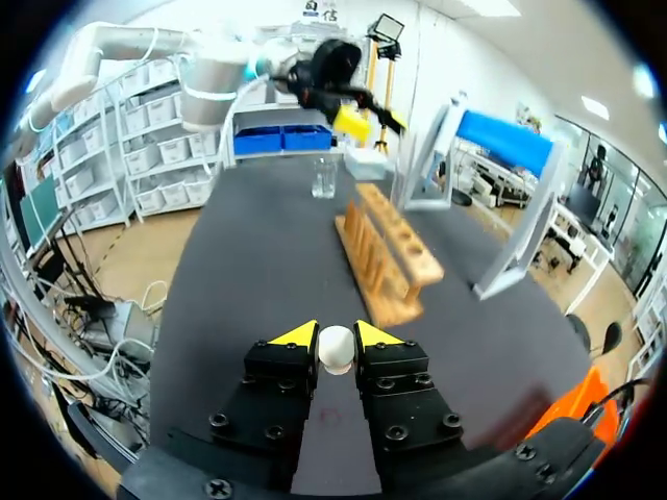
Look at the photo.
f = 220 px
From the lens, pixel [404, 228] is about 28 cm away.
Ranking pixel [273, 254] and pixel [344, 108] by depth, the farther comes out as pixel [273, 254].
Pixel [417, 81] has a depth from the camera of 199 cm.
Depth-wise, of pixel [331, 257] and pixel [378, 68], the nearer is pixel [331, 257].
Along the camera's viewing axis, pixel [331, 261] is 35 cm out.
